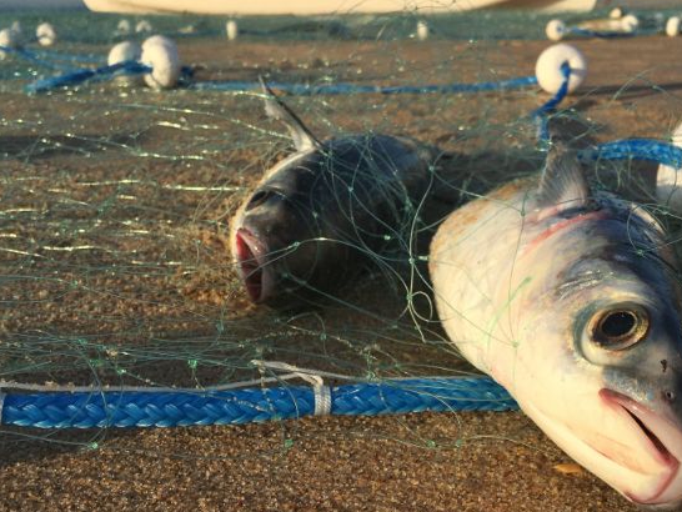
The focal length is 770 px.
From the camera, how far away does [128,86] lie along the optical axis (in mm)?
7564

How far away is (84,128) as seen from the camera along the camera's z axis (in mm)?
5994

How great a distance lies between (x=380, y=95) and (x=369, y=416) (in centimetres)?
476

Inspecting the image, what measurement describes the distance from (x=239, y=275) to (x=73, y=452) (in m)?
0.85

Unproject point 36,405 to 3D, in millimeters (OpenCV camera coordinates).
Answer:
(-839, 410, 2187)

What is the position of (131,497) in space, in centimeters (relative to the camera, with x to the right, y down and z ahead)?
(-52, 60, 198)

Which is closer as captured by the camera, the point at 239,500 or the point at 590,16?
the point at 239,500

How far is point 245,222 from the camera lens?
277cm

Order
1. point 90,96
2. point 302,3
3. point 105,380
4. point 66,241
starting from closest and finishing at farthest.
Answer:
point 105,380, point 66,241, point 90,96, point 302,3

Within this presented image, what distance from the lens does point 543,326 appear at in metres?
1.85

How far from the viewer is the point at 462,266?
2.55m

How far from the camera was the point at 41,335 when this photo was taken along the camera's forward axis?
8.93ft

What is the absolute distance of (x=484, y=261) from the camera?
2.41 metres

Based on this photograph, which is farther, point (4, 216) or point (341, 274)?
point (4, 216)

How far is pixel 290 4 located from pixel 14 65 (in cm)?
1582

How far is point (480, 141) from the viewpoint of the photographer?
4979mm

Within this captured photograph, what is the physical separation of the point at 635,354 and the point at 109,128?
5.19m

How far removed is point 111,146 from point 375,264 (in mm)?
3017

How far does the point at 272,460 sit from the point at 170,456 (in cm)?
28

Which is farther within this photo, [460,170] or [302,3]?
[302,3]

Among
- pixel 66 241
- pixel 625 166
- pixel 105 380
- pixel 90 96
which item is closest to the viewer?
pixel 105 380

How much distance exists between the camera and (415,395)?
2.28 meters

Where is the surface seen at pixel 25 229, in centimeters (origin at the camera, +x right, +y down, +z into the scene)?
(-148, -13, 367)
